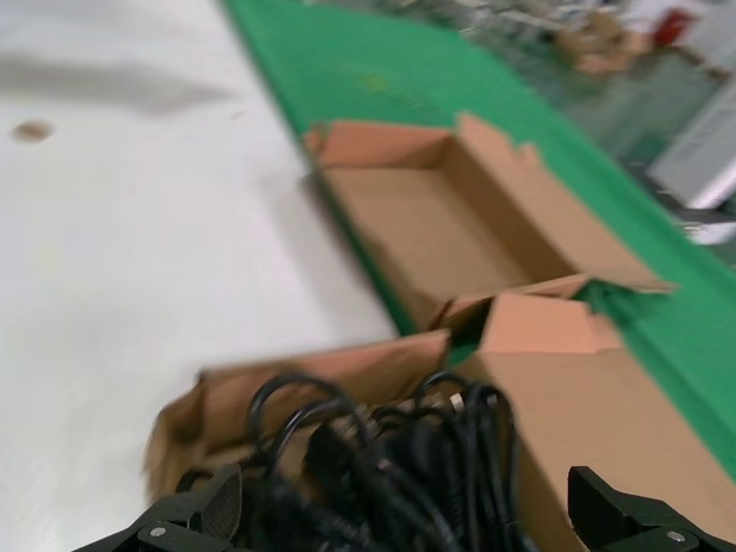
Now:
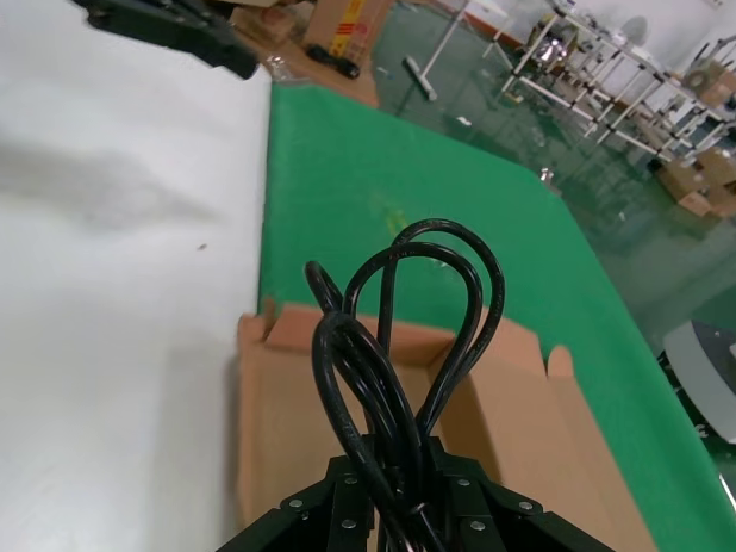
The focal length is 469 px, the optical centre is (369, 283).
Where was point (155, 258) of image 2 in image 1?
[207, 126]
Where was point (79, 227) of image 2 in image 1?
[139, 113]
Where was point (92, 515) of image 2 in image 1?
[264, 273]
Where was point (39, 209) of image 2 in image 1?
[102, 105]
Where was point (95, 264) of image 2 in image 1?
[168, 135]
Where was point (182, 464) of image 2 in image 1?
[304, 241]
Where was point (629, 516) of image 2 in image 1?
[610, 237]
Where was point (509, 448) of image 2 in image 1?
[518, 194]
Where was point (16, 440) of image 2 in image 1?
[188, 241]
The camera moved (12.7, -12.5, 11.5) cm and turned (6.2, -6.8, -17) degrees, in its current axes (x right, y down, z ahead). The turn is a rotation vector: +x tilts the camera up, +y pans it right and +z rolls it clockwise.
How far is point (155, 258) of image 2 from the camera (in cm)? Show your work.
Same point in image 1: (207, 126)
Lens distortion: small
Corrected for the turn = (207, 126) rotated by (-6.2, 6.8, 17) degrees = (313, 154)
Parallax in x = 313 - 155 = 158 px
Pixels from centre = 313 - 369 = -56 px
Depth = (focal length × move right - pixels from centre × move ahead) / parallax = (469 × 12.7 - (-56) × 11.5) / 158 = (5956.3 - (-644)) / 158 = 6600.3 / 158 = 41.8 cm
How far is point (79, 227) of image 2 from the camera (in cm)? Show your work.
Same point in image 1: (139, 113)
Lens distortion: small
Corrected for the turn = (139, 113) rotated by (-6.2, 6.8, 17) degrees = (258, 127)
Parallax in x = 258 - 79 = 179 px
Pixels from centre = 258 - 369 = -111 px
Depth = (focal length × move right - pixels from centre × move ahead) / parallax = (469 × 12.7 - (-111) × 11.5) / 179 = (5956.3 - (-1276.5)) / 179 = 7232.8 / 179 = 40.4 cm
